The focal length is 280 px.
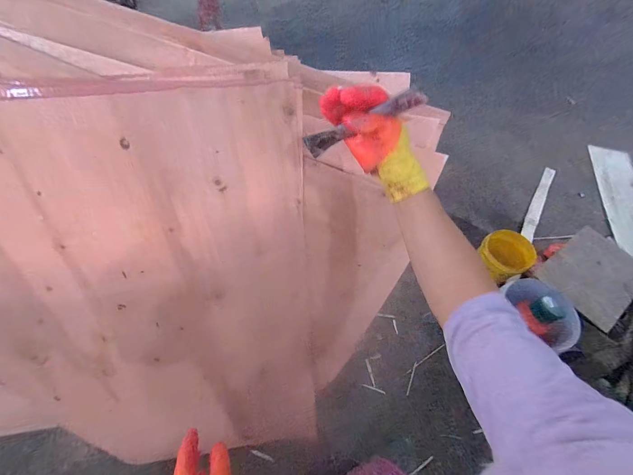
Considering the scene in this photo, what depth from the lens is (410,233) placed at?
40.9 centimetres

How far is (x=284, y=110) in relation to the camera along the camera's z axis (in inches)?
18.44

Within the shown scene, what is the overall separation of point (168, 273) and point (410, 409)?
1.245 metres

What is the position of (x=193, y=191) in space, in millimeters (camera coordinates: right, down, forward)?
(-224, -83, 510)

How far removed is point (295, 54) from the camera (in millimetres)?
630

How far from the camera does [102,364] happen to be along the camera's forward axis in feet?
2.384

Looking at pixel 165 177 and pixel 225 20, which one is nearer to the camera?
pixel 165 177

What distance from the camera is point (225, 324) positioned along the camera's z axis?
741 millimetres

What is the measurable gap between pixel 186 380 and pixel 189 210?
568 millimetres

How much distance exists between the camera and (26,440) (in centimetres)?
127.3

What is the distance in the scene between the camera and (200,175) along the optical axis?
1.632ft

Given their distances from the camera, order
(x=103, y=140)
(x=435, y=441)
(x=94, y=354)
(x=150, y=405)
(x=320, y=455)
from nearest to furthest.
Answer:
(x=103, y=140)
(x=94, y=354)
(x=150, y=405)
(x=320, y=455)
(x=435, y=441)

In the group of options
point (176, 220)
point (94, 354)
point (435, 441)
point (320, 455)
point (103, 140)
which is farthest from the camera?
point (435, 441)

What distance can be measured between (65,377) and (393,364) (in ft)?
4.101

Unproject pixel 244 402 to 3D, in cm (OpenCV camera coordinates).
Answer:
(-23.7, 53.9, 91.8)

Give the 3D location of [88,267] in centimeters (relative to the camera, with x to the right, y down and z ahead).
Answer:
(-45.2, 5.9, 55.7)

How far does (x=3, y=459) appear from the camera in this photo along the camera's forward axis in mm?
1244

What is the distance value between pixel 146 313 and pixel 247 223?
13.12 inches

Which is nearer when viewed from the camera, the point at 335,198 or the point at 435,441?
the point at 335,198

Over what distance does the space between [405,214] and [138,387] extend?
2.889 feet

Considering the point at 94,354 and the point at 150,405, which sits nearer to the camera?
the point at 94,354

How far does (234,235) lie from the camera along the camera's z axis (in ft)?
1.885

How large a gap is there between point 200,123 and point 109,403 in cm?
88.1
